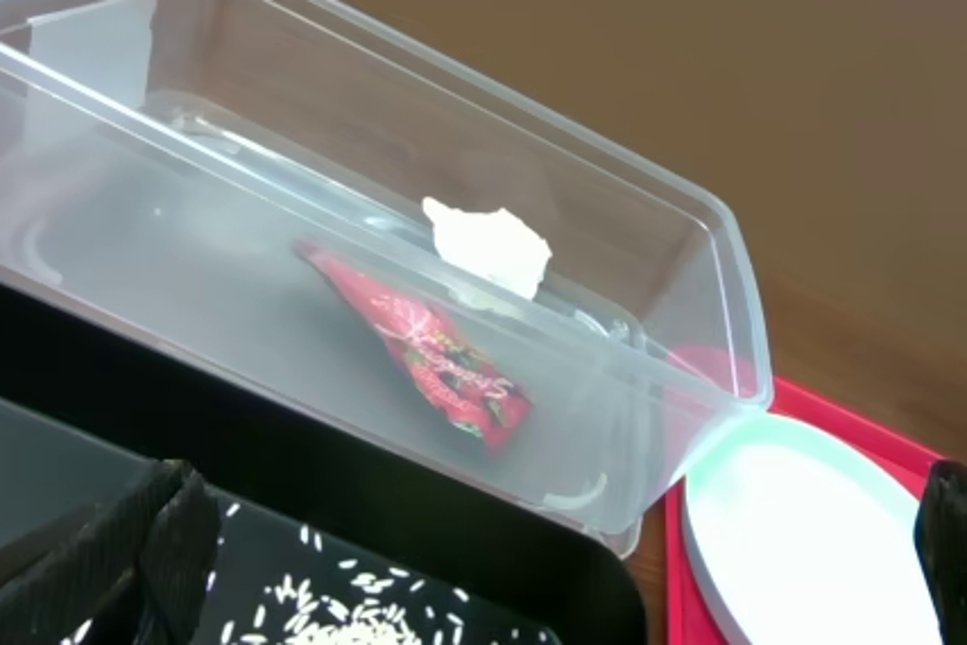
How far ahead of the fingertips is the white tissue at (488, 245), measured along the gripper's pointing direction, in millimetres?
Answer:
266 mm
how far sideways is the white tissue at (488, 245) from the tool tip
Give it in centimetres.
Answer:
4.1 cm left
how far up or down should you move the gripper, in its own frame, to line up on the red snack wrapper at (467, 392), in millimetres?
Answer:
104 mm down
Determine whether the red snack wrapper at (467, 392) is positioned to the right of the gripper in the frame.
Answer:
Nope
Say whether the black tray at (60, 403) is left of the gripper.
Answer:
Yep
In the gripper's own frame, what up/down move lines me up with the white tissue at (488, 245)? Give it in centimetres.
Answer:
9.6 cm down
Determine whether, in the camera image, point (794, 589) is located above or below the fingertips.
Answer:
Below
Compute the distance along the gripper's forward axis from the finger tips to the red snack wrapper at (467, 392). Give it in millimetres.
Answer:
156 mm
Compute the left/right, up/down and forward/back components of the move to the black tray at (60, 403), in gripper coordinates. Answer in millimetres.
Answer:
171 mm left / 85 mm down / 124 mm forward
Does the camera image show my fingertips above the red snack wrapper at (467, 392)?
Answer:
Nope
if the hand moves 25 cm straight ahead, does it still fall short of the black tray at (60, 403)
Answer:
Nope
